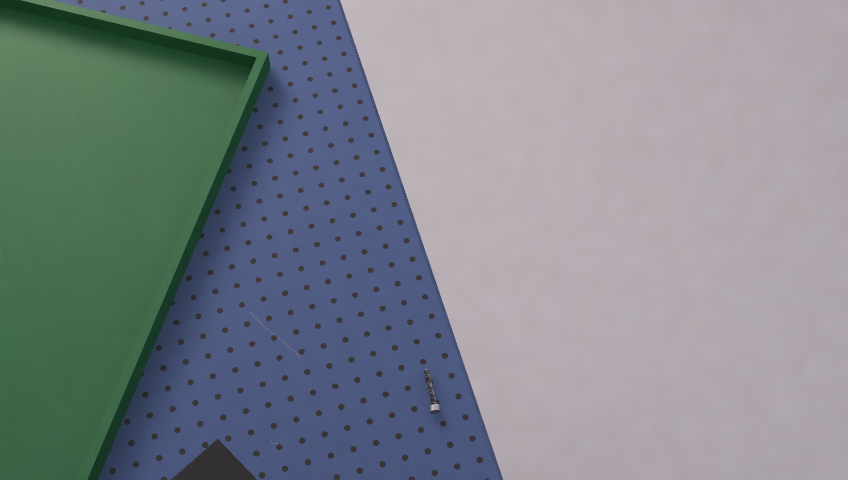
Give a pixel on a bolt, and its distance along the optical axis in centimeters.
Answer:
(434, 405), 66.3 centimeters

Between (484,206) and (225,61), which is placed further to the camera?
(484,206)

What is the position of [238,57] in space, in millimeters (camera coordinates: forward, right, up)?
(756, -104, 102)

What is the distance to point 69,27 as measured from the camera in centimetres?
77.5

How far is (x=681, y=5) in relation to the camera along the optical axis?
1.746 metres

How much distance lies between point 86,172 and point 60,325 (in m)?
0.090

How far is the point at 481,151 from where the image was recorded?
1.642 metres

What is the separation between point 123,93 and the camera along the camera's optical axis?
2.471ft

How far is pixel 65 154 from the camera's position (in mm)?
735

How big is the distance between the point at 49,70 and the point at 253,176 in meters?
0.136

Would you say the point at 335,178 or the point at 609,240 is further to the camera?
the point at 609,240

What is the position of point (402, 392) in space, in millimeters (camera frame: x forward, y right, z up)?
(673, -11, -76)

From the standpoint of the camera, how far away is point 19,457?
2.145 feet

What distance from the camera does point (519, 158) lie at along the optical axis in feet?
5.373

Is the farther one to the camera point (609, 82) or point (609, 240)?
point (609, 82)

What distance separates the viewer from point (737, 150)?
1643 mm

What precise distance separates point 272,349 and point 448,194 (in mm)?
943

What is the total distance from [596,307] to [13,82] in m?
0.910
